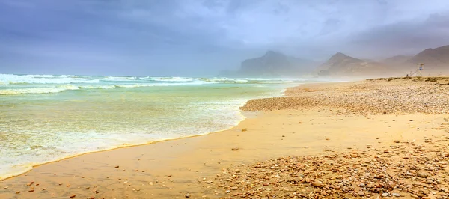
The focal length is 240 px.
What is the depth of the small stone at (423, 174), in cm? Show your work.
Endpoints: (416, 172), (429, 176)
Real span ~ 20.1 cm
Span in pixels = sqrt((429 - 416)**2 + (176 - 172)**2) = 14 px
Depth = focal length * real span / span in pixels = 240 * 20.1 / 14 = 344.6 cm
